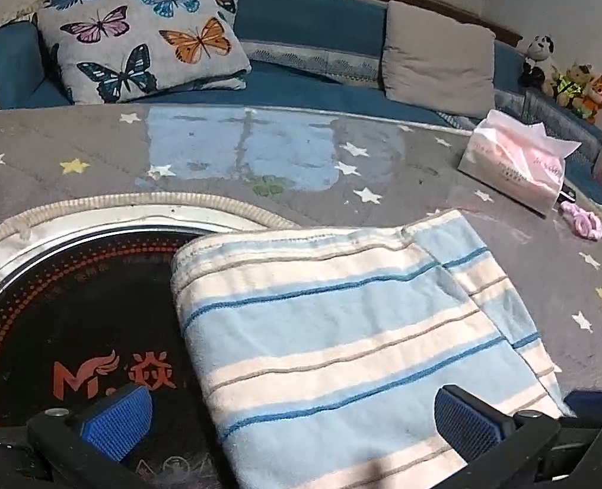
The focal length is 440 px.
1. Taking depth into account, what's the distance between the black cooktop at (66,338) and the spot at (456,117)? Reply in plain English.
The actual distance between the black cooktop at (66,338) and the spot at (456,117) is close to 1891 millimetres.
2. Where in the image can you see the folded blue-and-cream striped towel?
(344,356)
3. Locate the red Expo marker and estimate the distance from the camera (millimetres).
I can't find the red Expo marker in this picture.
